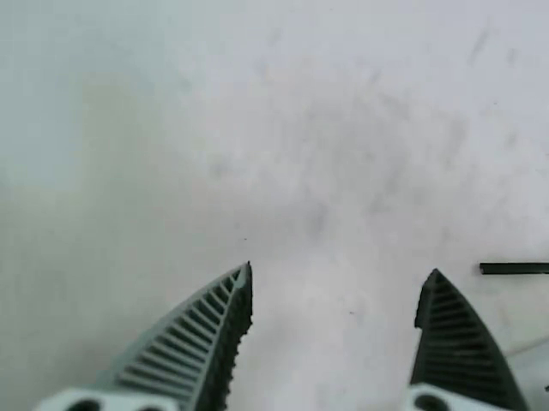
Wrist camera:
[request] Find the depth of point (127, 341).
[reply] 15.8cm.
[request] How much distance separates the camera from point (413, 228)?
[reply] 15.8cm.
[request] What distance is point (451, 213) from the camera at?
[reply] 15.8cm.
